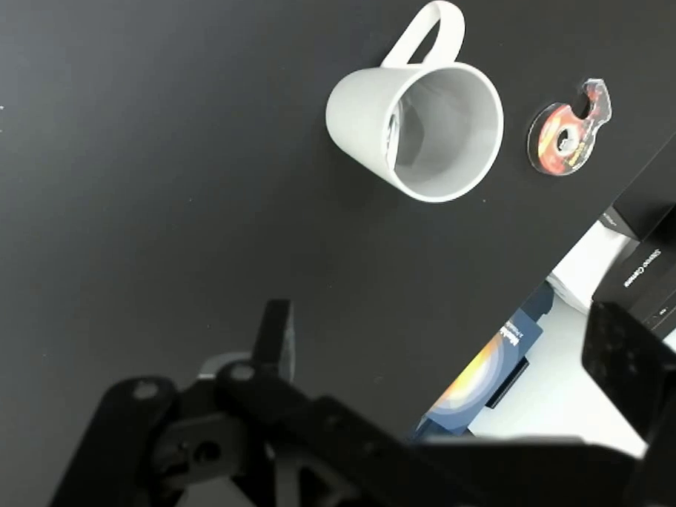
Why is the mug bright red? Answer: It isn't red; the mug is white.
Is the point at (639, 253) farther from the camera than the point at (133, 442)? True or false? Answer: true
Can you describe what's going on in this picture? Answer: A black gripper hovers over a dark surface where a white mug lies on its side near a small clear tape dispenser with a red and orange label. To the lower right there is packaging, including a blue printed box and a black box with white lettering, beside a white area.
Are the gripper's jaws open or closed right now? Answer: The gripper is open, with a wide gap between its fingers.
